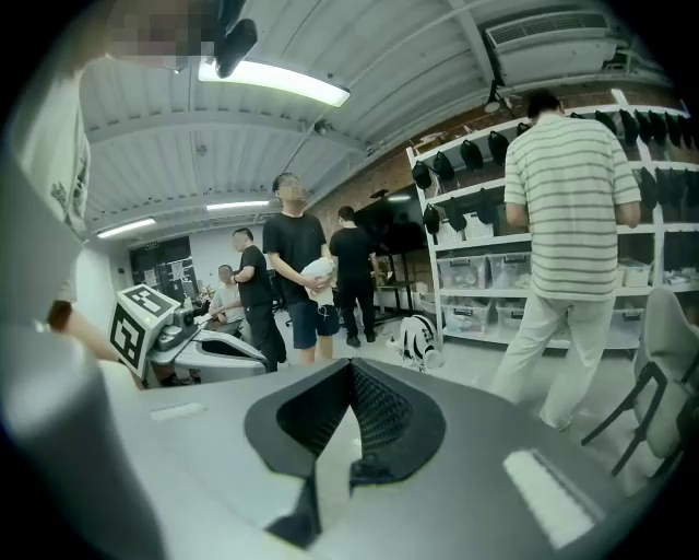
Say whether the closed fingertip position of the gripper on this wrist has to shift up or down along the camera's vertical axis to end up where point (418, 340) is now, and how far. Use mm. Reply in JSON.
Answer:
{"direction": "down", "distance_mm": 490}

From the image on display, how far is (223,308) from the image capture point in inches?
64.50

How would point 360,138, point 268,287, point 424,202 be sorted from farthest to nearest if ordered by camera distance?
point 360,138 → point 268,287 → point 424,202

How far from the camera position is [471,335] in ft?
4.264

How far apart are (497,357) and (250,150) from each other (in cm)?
379.9

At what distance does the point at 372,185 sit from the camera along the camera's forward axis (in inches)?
96.49

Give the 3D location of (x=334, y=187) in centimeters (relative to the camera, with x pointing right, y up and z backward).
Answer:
(-34.4, 180.9, -304.5)

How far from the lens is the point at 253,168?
227.8 cm

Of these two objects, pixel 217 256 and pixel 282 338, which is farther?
pixel 217 256

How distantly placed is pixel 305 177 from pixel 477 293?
3584 millimetres

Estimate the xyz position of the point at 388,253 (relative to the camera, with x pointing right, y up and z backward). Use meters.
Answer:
(0.460, 0.318, -2.052)

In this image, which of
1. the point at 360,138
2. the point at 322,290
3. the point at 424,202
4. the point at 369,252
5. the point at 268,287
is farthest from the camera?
the point at 360,138

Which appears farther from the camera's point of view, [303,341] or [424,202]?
[424,202]

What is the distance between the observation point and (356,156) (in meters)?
2.496

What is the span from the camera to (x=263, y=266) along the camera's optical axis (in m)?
1.532

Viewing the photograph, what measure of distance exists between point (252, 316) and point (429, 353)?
65.48 inches

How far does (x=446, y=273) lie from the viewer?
1387 millimetres

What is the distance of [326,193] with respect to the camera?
3258 mm

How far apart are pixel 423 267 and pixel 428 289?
0.318m

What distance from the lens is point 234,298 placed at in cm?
183.6

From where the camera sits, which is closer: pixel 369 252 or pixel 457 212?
pixel 457 212

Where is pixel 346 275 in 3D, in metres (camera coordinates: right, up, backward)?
(-0.058, 0.036, -1.837)

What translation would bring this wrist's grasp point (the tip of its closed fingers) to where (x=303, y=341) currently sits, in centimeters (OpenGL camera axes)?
(-33.4, -38.9, -97.7)

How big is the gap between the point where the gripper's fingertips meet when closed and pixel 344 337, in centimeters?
227.0

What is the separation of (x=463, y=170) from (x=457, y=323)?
1.655 meters

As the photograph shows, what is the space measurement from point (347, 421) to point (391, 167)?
2991mm

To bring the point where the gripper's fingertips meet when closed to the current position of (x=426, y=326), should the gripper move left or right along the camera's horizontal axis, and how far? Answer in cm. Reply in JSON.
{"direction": "right", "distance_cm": 66.9}
